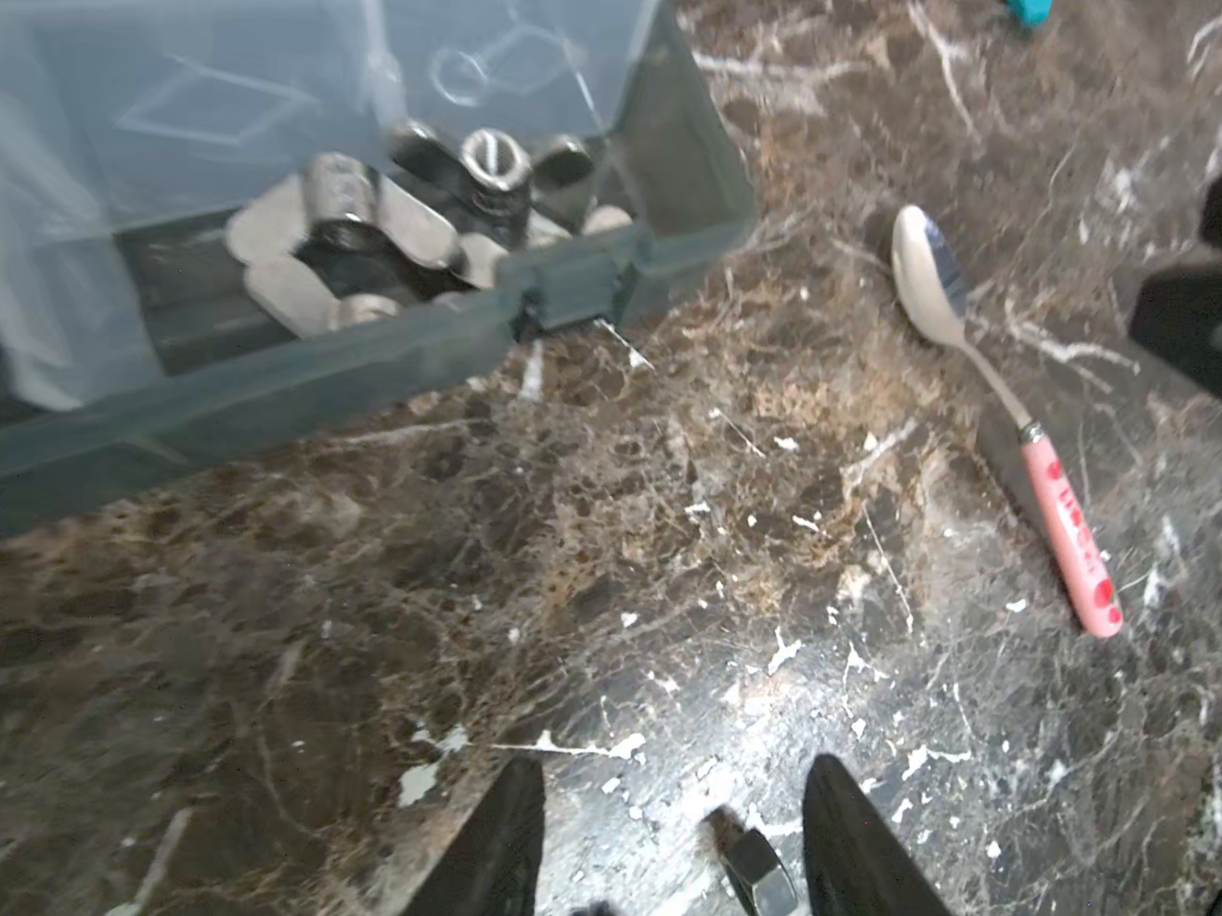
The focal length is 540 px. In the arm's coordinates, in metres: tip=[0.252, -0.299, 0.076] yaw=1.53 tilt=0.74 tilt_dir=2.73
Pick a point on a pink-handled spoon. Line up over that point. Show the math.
Pink-handled spoon: at (931, 286)
Going straight down, the gripper lands at: (591, 721)
Error right in the picture: about 0.123 m
Error up in the picture: about 0.142 m
Picture right, in the arm's axes = (cos(yaw), sin(yaw)) = (cos(1.53), sin(1.53)) = (0.041, 0.999)
Picture up, in the arm's axes = (-sin(yaw), cos(yaw)) = (-0.999, 0.041)
Move = error right * picture right + error up * picture up = 0.123 * (0.041, 0.999) + 0.142 * (-0.999, 0.041) = (-0.137, 0.129) m
Goal = tip + move = (0.252, -0.299) + (-0.137, 0.129) = (0.115, -0.170) m
Length of the move = sqrt((-0.137)^2 + 0.129^2) = 0.188 m
Already lined up (within 0.02 m)? 0.188 >= 0.02, so no
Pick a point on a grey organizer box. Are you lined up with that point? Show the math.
Grey organizer box: at (255, 387)
Going straight down, the gripper lands at: (591, 721)
Error right in the picture: about -0.076 m
Error up in the picture: about 0.068 m
Picture right, in the arm's axes = (cos(yaw), sin(yaw)) = (cos(1.53), sin(1.53)) = (0.041, 0.999)
Picture up, in the arm's axes = (-sin(yaw), cos(yaw)) = (-0.999, 0.041)
Move = error right * picture right + error up * picture up = -0.076 * (0.041, 0.999) + 0.068 * (-0.999, 0.041) = (-0.071, -0.073) m
Goal = tip + move = (0.252, -0.299) + (-0.071, -0.073) = (0.181, -0.372) m
Length of the move = sqrt((-0.071)^2 + (-0.073)^2) = 0.102 m
Lined up (within 0.02 m)? 0.102 >= 0.02, so no
